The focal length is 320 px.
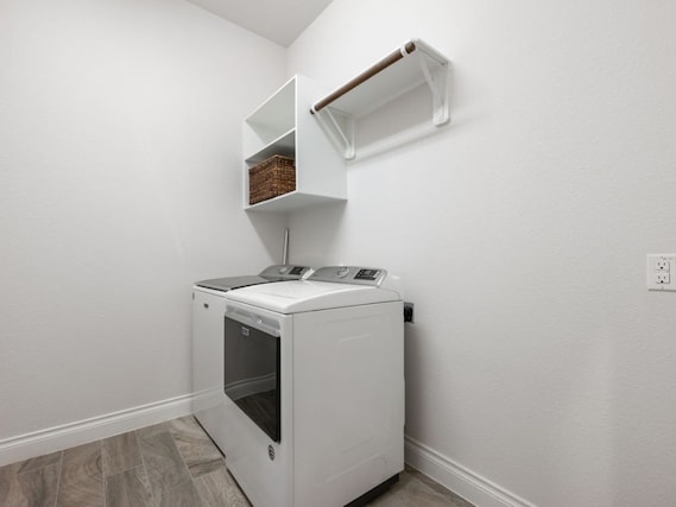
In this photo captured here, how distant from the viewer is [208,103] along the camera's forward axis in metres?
2.23

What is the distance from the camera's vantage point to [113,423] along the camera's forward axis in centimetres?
185

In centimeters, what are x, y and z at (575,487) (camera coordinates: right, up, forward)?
(78, -77, 105)

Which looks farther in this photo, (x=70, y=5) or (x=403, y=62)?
(x=70, y=5)

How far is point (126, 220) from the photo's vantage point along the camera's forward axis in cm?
192

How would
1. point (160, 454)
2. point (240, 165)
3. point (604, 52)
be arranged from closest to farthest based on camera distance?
point (604, 52), point (160, 454), point (240, 165)

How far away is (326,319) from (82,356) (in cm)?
150

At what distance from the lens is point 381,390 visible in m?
1.38

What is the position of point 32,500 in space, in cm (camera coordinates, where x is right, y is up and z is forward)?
(-126, -102, 136)

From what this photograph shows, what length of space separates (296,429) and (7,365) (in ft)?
5.10

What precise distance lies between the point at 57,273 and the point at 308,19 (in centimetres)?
224

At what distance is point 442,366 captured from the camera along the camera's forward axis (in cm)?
145

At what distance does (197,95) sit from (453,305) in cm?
209

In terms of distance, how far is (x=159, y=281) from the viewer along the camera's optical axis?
203cm

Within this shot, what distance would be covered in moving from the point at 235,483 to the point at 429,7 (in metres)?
2.34

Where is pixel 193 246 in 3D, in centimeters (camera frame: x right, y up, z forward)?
(-95, 5, 214)

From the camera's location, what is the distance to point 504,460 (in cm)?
123

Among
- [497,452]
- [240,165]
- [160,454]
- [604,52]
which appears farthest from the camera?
[240,165]

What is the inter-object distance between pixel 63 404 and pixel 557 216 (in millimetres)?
2465

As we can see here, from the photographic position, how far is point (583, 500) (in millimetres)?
1029

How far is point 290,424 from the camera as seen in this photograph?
3.63 ft

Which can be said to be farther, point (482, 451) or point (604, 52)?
point (482, 451)

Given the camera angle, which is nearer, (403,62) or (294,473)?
(294,473)
